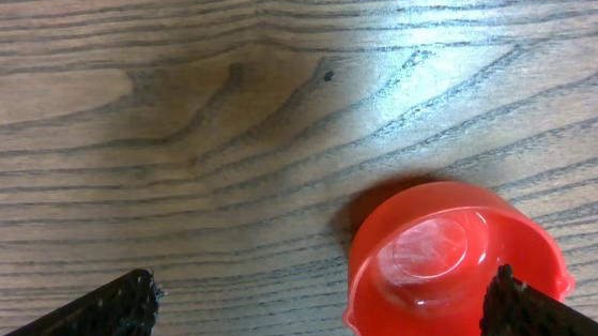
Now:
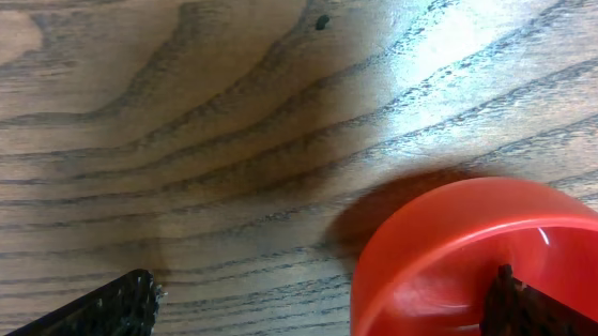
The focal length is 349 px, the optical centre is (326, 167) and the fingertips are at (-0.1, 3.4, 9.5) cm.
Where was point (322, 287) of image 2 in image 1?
[328, 265]
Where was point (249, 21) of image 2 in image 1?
[278, 75]
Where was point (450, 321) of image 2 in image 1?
[423, 289]
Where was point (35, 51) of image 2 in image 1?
[127, 96]
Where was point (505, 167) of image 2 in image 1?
[460, 176]
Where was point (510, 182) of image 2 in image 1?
[456, 184]
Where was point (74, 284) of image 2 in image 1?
[144, 262]
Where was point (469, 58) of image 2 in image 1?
[431, 100]
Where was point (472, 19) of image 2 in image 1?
[433, 74]
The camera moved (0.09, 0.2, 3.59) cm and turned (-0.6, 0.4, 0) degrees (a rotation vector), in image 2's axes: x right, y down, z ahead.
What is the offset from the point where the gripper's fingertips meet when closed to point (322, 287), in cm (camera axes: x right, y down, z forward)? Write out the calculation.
Match in image 1: (328, 265)
Lens distortion: small
With the camera's turn undone = (328, 265) rotated by (0.6, -0.4, 0) degrees = (326, 261)
Disparity in y = 261 - 287 = -26 px
Pixels from centre = 261 - 167 = 94 px
Depth = (focal length * move down - pixels from centre * move ahead) / disparity = (349 * 0.2 - 94 * 3.59) / (-26) = (69.8 - 337.46) / (-26) = -267.66 / (-26) = 10.3 cm
Right of the camera = (x - centre x) * depth / focal length = (322 - 326) * 10.3 / 349 = -0.1 cm
Down from the camera = (y - centre y) * depth / focal length = (287 - 167) * 10.3 / 349 = 3.5 cm
Offset = (right, down, depth) - fingertips = (-0.1, 3.5, 10.3) - (-0.1, 3.4, 9.5) = (0.0, 0.1, 0.8) cm
Between the fingers? maybe
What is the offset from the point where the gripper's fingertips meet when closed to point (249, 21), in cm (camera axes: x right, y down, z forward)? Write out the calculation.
Match in image 1: (278, 75)
Lens distortion: small
With the camera's turn undone = (278, 75) rotated by (0.6, -0.4, 0) degrees = (275, 71)
Disparity in y = 71 - 21 = 50 px
Pixels from centre = 71 - 167 = -96 px
Depth = (focal length * move down - pixels from centre * move ahead) / disparity = (349 * 0.2 - (-96) * 3.59) / 50 = (69.8 - (-344.64)) / 50 = 414.44 / 50 = 8.3 cm
Right of the camera = (x - centre x) * depth / focal length = (249 - 326) * 8.3 / 349 = -1.8 cm
Down from the camera = (y - centre y) * depth / focal length = (21 - 167) * 8.3 / 349 = -3.5 cm
Offset = (right, down, depth) - fingertips = (-1.8, -3.5, 8.3) - (-0.1, 3.4, 9.5) = (-1.7, -6.9, -1.2) cm
Between the fingers? no
